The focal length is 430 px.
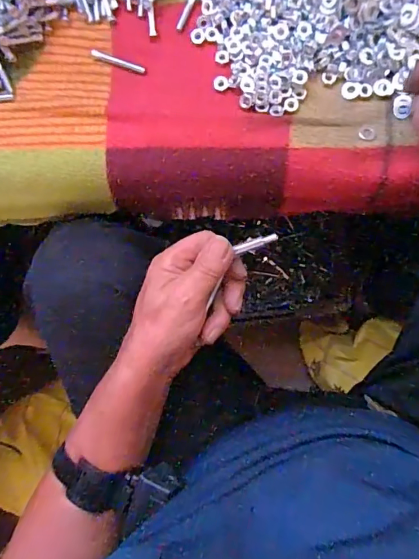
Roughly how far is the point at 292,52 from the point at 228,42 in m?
0.064

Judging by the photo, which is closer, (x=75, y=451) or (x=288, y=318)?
(x=75, y=451)

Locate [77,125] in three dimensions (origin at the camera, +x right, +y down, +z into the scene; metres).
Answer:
(-0.133, -0.154, 0.432)

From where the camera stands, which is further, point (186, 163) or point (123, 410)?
point (186, 163)

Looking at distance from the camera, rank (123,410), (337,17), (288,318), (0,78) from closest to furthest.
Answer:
(123,410) → (337,17) → (0,78) → (288,318)

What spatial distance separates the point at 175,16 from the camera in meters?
0.429

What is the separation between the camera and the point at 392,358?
1.586ft

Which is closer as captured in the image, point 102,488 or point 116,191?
point 102,488

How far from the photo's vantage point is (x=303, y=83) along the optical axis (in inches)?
16.23

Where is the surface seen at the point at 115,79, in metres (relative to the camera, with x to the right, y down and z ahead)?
(-0.095, -0.202, 0.435)

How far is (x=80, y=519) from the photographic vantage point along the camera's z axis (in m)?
0.364

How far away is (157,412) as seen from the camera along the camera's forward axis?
387mm

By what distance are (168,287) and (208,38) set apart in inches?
10.17

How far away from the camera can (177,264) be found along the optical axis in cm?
36.2

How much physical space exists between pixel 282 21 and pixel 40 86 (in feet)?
0.821

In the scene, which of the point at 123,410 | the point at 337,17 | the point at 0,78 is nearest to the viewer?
the point at 123,410

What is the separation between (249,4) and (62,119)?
213 mm

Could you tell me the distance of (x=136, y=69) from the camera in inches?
17.11

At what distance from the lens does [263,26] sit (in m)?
0.410

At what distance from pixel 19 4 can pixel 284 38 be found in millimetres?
258

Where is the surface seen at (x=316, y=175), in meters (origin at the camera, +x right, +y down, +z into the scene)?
(0.105, -0.102, 0.422)

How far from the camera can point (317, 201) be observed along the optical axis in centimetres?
44.6

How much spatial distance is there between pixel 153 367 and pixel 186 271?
0.082 metres
